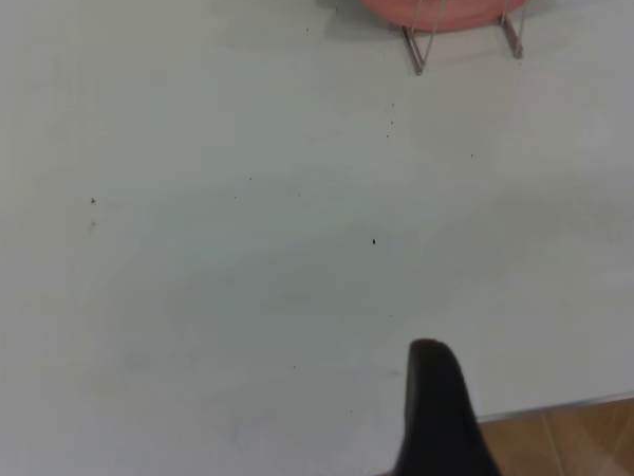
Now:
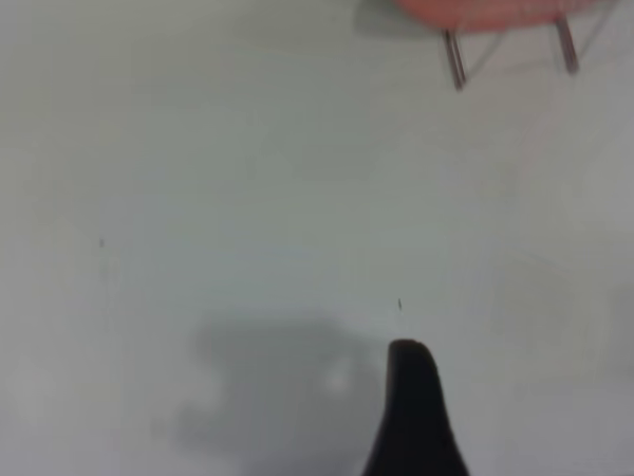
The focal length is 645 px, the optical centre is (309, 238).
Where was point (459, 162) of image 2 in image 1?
[423, 129]
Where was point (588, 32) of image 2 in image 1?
[528, 30]
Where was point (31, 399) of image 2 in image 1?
[9, 344]
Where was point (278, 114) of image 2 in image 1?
[259, 99]
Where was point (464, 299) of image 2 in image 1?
[437, 240]
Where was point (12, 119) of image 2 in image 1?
[22, 111]
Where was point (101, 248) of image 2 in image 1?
[92, 209]
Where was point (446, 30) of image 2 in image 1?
[405, 32]
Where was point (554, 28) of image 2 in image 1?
[499, 28]
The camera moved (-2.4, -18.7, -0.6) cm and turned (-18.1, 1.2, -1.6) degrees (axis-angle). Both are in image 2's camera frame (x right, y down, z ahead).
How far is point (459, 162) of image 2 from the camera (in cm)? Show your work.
Match in image 1: (423, 129)
Lens distortion: small
With the camera's turn undone = (423, 129) rotated by (18.1, -1.2, 1.6) degrees = (427, -96)
Disparity in y = -96 - 162 = -258 px
Pixels from centre = -96 - 238 = -334 px
Depth = (focal length · move down - pixels from centre · move ahead) / disparity = (645 · (-18.7) - (-334) · (-0.6)) / (-258) = (-12061.5 - 200.4) / (-258) = -12261.9 / (-258) = 47.5 cm
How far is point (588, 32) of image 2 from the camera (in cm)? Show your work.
Match in image 1: (528, 30)
Lens distortion: small
With the camera's turn undone = (528, 30) rotated by (18.1, -1.2, 1.6) degrees = (559, -220)
Disparity in y = -220 - 32 = -252 px
Pixels from centre = -220 - 238 = -458 px
Depth = (focal length · move down - pixels from centre · move ahead) / disparity = (645 · (-18.7) - (-458) · (-0.6)) / (-252) = (-12061.5 - 274.8) / (-252) = -12336.3 / (-252) = 49.0 cm
